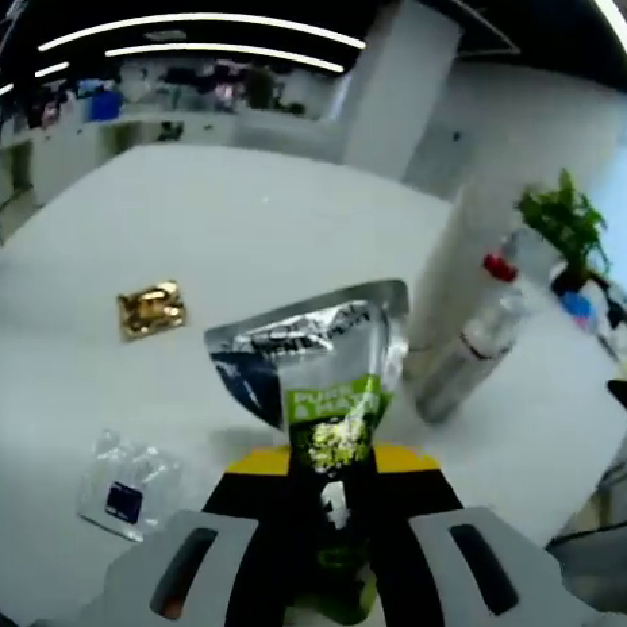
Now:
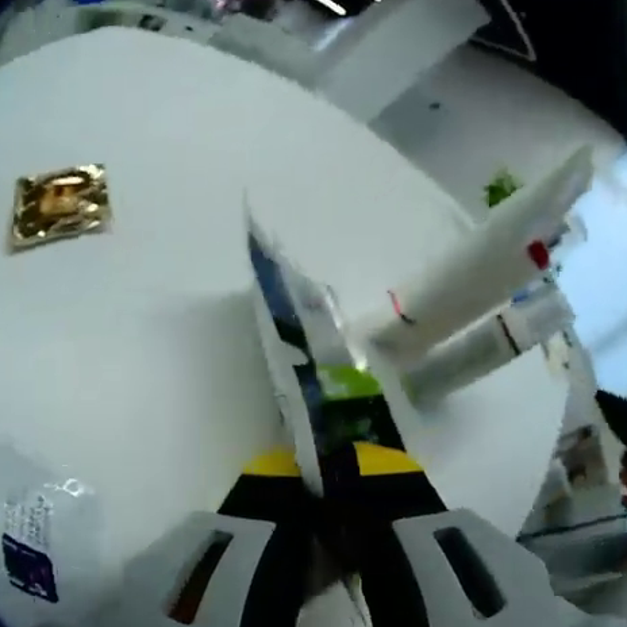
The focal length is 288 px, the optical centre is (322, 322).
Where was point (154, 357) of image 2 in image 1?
[224, 393]
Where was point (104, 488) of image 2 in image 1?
[189, 462]
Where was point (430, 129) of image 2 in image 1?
[459, 161]
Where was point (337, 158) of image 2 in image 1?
[360, 229]
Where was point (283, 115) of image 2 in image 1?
[307, 202]
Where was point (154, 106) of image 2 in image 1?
[199, 224]
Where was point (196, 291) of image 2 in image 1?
hidden
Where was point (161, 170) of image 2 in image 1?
[216, 278]
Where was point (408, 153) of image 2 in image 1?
[448, 191]
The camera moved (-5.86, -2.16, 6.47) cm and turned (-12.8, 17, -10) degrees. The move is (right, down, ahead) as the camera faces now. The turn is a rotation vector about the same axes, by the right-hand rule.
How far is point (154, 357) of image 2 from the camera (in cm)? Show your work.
Match in image 1: (224, 393)
Lens distortion: too large to triangulate
Estimated depth: about 10.3 cm
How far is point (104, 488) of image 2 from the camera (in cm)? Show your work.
Match in image 1: (189, 462)
Lens distortion: too large to triangulate
Estimated depth: about 6.5 cm
